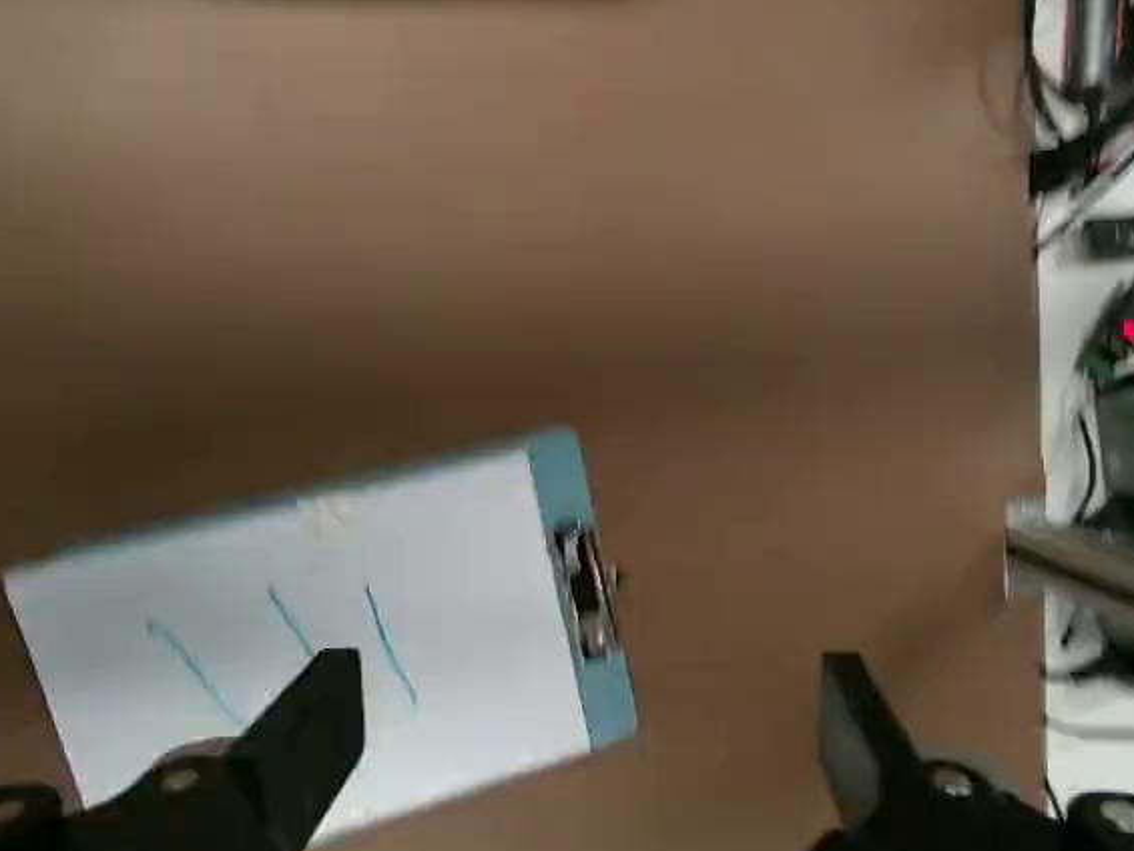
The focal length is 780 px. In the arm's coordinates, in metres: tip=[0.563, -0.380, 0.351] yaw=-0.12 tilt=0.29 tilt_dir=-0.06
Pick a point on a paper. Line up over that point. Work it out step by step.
Paper: at (167, 635)
Where the gripper would land: (472, 431)
Error right in the image ≈ -0.180 m
Error up in the image ≈ -0.114 m
Image right, in the arm's axes = (cos(yaw), sin(yaw)) = (cos(-0.12), sin(-0.12)) = (0.993, -0.120)
Image up, in the arm's axes = (-sin(yaw), cos(yaw)) = (0.120, 0.993)
Move = error right · image right + error up · image up = -0.180 · (0.993, -0.120) + (-0.114) · (0.120, 0.993) = (-0.192, -0.092) m
New position = tip + move = (0.563, -0.380) + (-0.192, -0.092) = (0.371, -0.472) m
Length of the move = √((-0.192)² + (-0.092)²) = 0.213 m
Lined up to begin with (within 0.02 m)? 0.213 ≥ 0.02, so no
